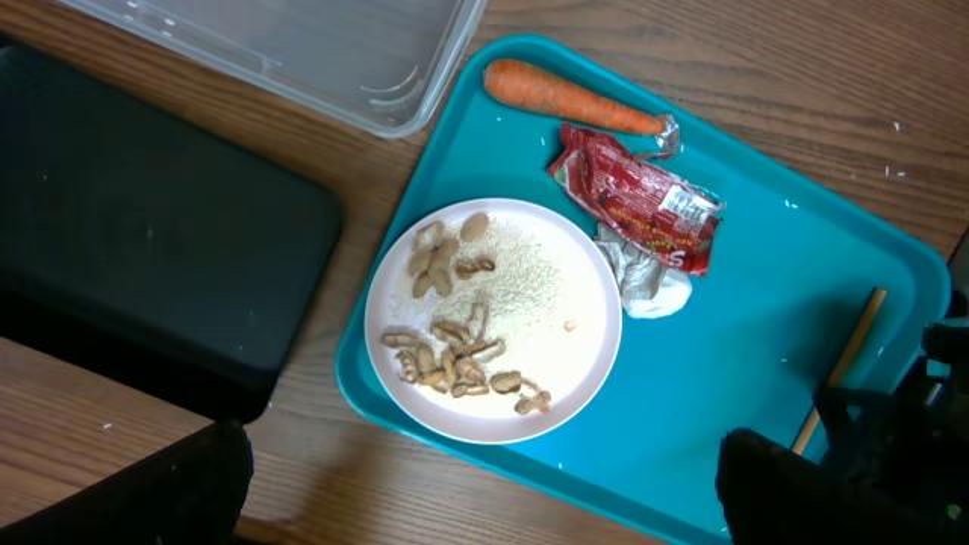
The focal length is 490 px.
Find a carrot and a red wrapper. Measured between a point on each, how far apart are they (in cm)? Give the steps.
Carrot: pixel (523, 85), depth ≈ 31.8 cm
Red wrapper: pixel (660, 211), depth ≈ 34.9 cm
Gap across the image ≈ 12.7 cm
Depth gap = 34.9 - 31.8 = 3.1 cm
Total distance = √(gap across the image² + depth gap²) = √(12.7² + 3.1²) = 13.1 cm
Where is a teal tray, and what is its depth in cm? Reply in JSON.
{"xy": [721, 368], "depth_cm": 39.4}
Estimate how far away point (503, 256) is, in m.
0.360
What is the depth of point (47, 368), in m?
0.371
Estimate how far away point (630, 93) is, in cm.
33.4
